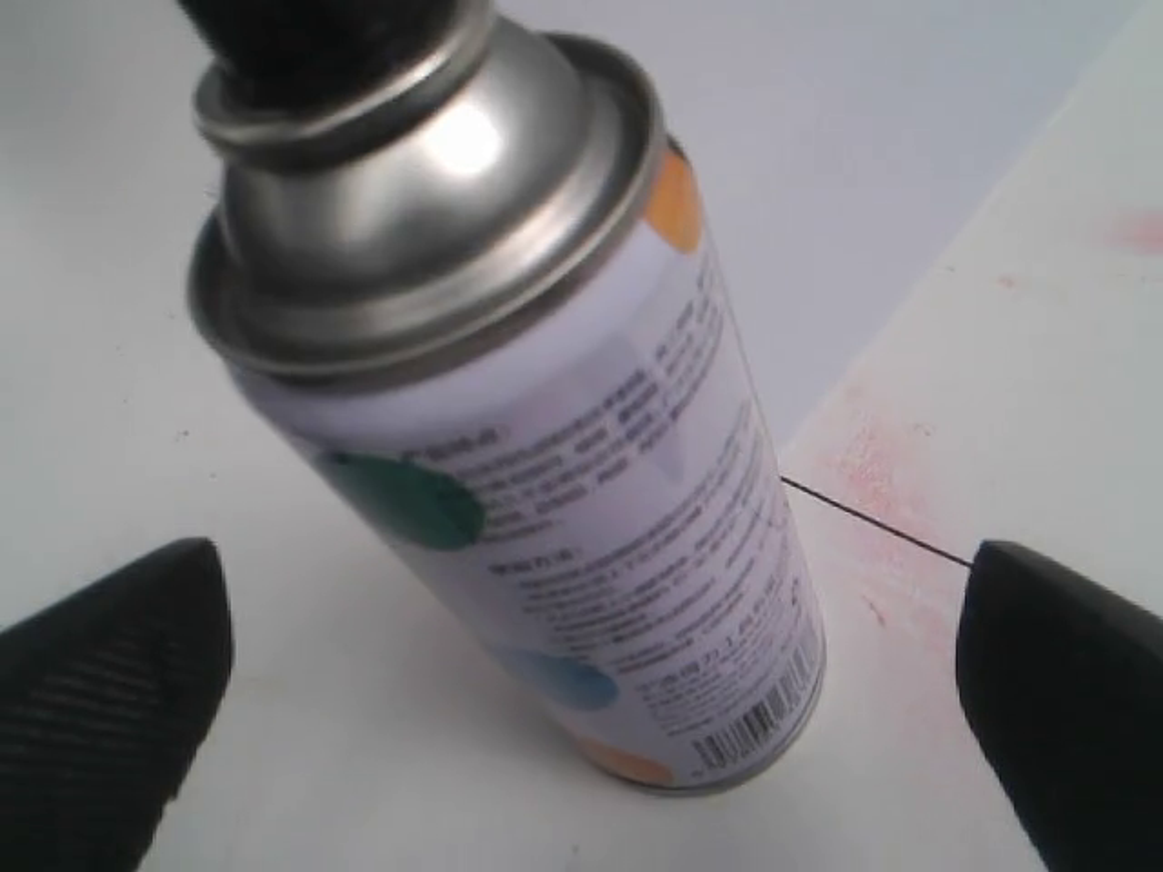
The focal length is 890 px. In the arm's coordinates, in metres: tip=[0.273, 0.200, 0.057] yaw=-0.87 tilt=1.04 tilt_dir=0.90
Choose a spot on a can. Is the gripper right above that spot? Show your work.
Can: at (547, 438)
Where the gripper would land: (609, 675)
Offset right in the picture ≈ 0.007 m, after correcting for the viewing angle (in raw pixels, the point is left of the landing spot)
Offset up in the picture ≈ 0.008 m
Picture right, in the arm's axes = (cos(yaw), sin(yaw)) = (cos(-0.87), sin(-0.87)) = (0.645, -0.764)
Picture up, in the arm's axes = (-sin(yaw), cos(yaw)) = (0.764, 0.645)
Move = offset right × picture right + offset up × picture up = 0.007 × (0.645, -0.764) + 0.008 × (0.764, 0.645) = (0.011, 0.000) m
Target = tip + move = (0.273, 0.200) + (0.011, 0.000) = (0.284, 0.200) m
Length of the move = √(0.011² + 0.000²) = 0.011 m
Lined up (within 0.02 m)? 0.011 < 0.02, so yes
